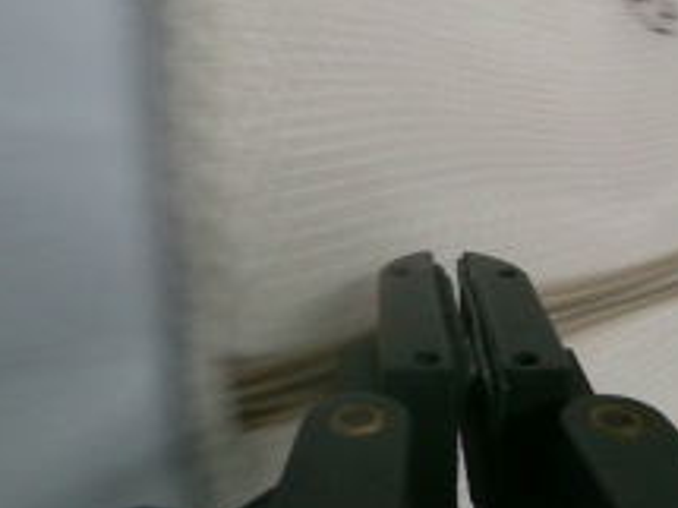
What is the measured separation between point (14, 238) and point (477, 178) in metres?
0.110

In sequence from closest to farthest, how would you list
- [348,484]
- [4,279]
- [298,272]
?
1. [348,484]
2. [4,279]
3. [298,272]

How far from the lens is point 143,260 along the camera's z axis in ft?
0.348

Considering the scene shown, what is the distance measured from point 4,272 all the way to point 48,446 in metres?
0.024

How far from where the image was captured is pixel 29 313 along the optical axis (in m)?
0.094

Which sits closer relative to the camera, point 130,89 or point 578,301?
point 130,89

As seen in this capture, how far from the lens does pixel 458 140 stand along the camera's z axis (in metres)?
0.164

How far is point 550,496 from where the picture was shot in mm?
77

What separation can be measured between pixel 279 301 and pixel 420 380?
1.48 inches

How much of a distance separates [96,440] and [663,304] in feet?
0.706

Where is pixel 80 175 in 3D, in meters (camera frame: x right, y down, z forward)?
(-0.036, -0.011, 0.100)

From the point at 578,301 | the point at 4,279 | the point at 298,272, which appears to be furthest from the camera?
the point at 578,301

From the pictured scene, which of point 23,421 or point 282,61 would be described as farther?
point 282,61

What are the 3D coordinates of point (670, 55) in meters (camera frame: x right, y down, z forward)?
(0.132, -0.079, 0.266)

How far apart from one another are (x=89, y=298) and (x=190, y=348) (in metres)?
0.019

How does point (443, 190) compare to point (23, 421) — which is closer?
point (23, 421)

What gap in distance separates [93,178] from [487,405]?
64 millimetres

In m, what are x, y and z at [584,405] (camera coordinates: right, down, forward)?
(0.027, 0.016, 0.072)

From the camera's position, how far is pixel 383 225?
0.143m

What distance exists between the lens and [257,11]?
12.3 cm

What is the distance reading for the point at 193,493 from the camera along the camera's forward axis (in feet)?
0.356

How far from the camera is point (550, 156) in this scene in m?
0.195

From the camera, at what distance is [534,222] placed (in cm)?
18.7
